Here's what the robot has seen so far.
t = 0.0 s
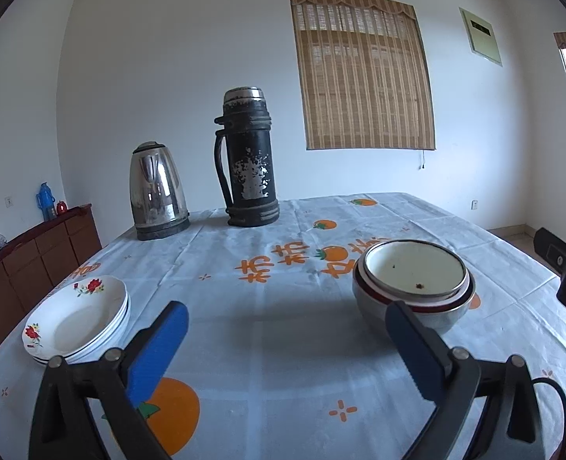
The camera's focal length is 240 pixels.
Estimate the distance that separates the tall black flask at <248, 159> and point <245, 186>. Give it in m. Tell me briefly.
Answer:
Around 0.063 m, point to point.
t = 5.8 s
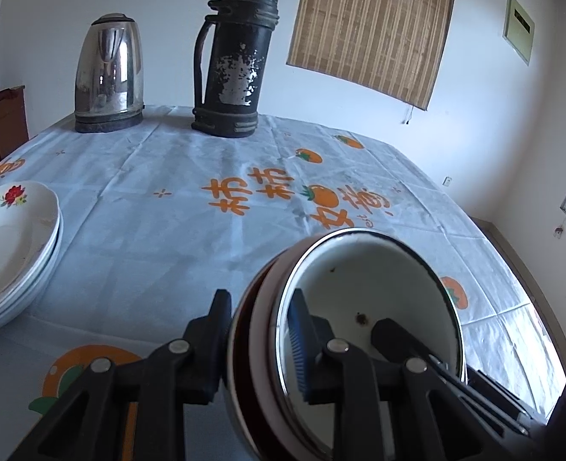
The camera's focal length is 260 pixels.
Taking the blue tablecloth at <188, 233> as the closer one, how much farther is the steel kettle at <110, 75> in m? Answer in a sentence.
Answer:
The steel kettle at <110, 75> is farther by 0.111 m.
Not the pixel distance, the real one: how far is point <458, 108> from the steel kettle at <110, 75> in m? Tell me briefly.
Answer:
roughly 2.464 m
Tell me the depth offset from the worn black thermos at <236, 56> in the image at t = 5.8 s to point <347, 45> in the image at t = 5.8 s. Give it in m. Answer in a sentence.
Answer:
Depth difference is 1.063 m.
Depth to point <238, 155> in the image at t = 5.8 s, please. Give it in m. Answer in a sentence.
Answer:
It's 0.409 m away.
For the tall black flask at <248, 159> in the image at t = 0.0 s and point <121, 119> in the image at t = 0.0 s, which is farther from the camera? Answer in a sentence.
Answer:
That would be point <121, 119> in the image at t = 0.0 s.
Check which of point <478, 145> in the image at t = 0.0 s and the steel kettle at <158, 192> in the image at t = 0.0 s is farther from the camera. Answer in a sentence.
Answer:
Point <478, 145> in the image at t = 0.0 s is deeper.
